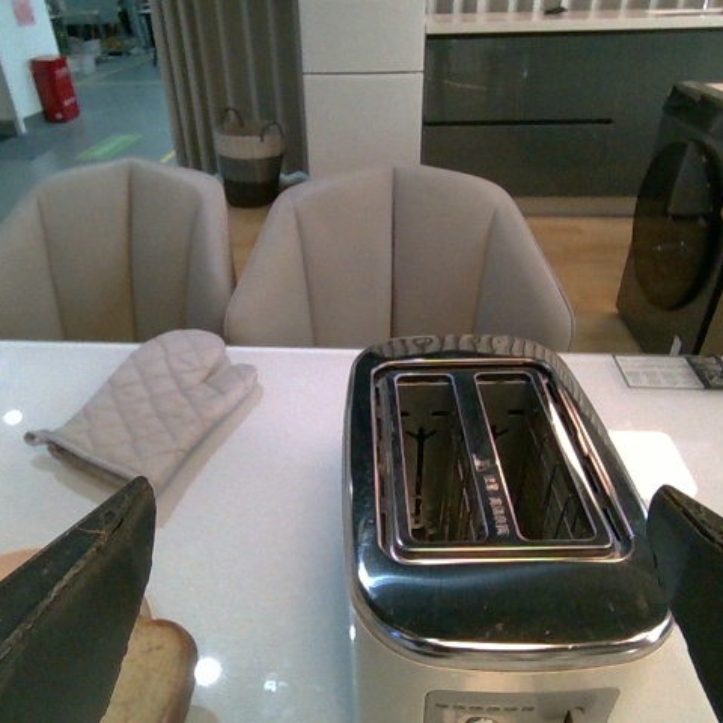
Q: For a person standing where the camera is and facing the same way, which hand, right or left, is farther from the toaster?
A: left
Q: Suppose the toaster stays put and the gripper edges left from the camera's view. Does the gap between them shrink?
A: no
